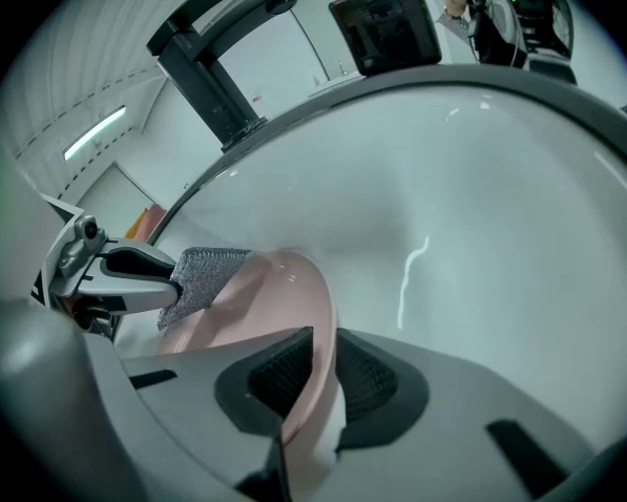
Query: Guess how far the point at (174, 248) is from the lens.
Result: It's roughly 245 mm from the lens.
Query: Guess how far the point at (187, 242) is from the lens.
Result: It's roughly 245 mm from the lens.
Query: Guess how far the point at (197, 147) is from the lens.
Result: It's roughly 2536 mm from the lens.
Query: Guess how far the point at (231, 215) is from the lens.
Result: It's roughly 199 mm from the lens.
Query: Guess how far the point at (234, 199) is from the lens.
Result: It's roughly 180 mm from the lens.
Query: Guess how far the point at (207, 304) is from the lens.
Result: It's roughly 183 mm from the lens.
